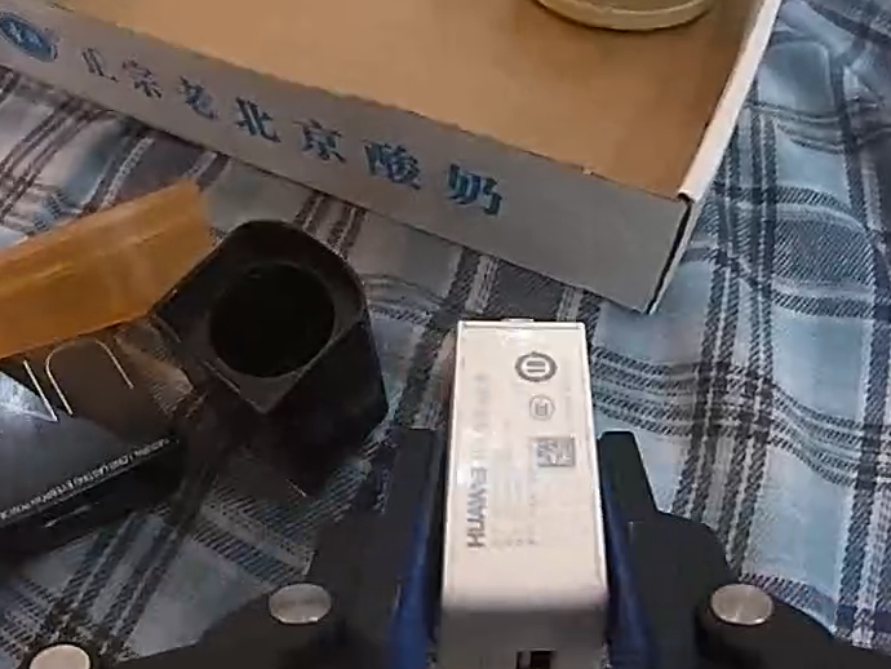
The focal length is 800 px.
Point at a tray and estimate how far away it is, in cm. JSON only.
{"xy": [381, 150], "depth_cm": 16.7}
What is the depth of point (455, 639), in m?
0.092
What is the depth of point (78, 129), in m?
0.208
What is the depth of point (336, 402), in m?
0.132
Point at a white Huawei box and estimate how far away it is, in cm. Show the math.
Pixel: (523, 499)
Edge pixels: (441, 511), (601, 518)
Apparent span = √((601 − 441)² + (518 − 511)²) = 160 px
True span ≈ 2.0 cm
Distance = focal length × true span / apparent span = 800 × 2.0 / 160 = 10.0 cm
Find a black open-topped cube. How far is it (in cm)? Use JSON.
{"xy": [284, 344], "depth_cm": 13.9}
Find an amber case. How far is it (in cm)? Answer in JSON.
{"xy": [71, 286], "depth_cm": 13.2}
